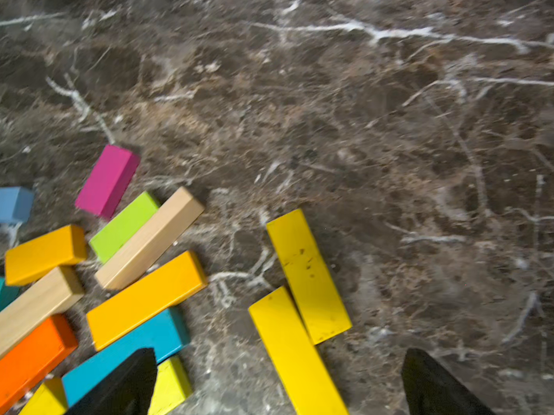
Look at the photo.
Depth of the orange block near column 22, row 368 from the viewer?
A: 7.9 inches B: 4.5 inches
A
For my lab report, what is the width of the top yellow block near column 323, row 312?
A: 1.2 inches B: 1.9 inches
A
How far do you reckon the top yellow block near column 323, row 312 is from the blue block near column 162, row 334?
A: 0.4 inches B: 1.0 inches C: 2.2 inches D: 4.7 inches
D
